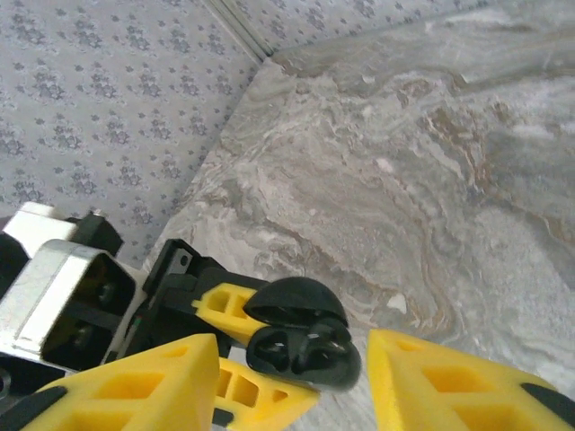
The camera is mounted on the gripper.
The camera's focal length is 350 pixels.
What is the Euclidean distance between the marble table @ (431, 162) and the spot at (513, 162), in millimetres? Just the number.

83

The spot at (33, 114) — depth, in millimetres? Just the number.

589

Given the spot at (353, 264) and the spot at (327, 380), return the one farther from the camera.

spot at (353, 264)

